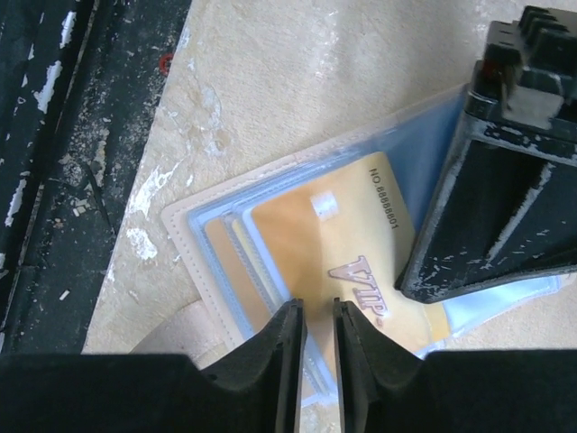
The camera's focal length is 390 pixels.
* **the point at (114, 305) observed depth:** 7 in
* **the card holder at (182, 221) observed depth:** 7 in
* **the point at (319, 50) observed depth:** 6 in
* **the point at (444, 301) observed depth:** 6 in
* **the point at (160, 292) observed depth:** 7 in
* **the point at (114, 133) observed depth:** 6 in
